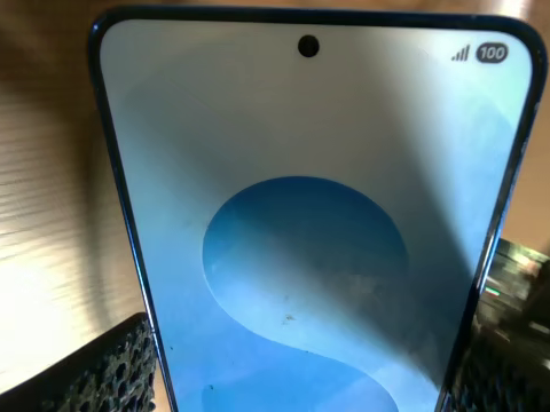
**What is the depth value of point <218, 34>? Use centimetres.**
6.5 cm

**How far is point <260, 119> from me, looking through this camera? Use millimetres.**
70 mm

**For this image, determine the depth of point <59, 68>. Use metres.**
0.138 m

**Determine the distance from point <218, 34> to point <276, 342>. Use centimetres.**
6.8 cm

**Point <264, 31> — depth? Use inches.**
2.5 in

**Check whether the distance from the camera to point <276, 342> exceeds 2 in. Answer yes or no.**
Yes

